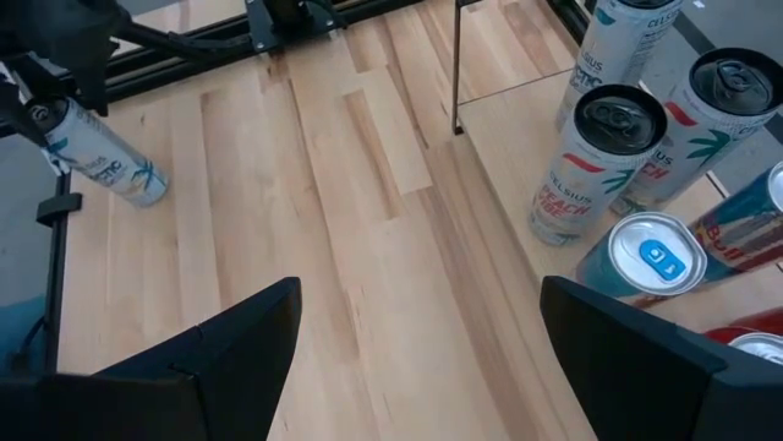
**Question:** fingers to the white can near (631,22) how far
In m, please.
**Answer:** It's 0.300 m.

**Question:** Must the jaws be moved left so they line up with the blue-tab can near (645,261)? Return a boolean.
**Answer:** False

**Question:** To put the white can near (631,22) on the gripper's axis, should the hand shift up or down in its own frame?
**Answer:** For pointing at the white can near (631,22), the required vertical shift in the end effector's frame is up.

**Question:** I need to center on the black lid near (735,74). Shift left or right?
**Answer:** Right, judging by the image.

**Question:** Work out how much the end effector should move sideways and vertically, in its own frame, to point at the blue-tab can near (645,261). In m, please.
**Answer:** The gripper should go 0.141 m to the right and 0.048 m down.

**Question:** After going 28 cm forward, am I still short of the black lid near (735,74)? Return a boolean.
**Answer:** False

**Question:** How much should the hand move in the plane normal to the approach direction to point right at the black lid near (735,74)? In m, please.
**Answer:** To center the black lid near (735,74) on the tool axis, the gripper moves 0.209 m to the right and 0.056 m up.

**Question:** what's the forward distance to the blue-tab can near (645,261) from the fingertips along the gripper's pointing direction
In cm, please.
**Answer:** 11.5 cm from the fingertips.

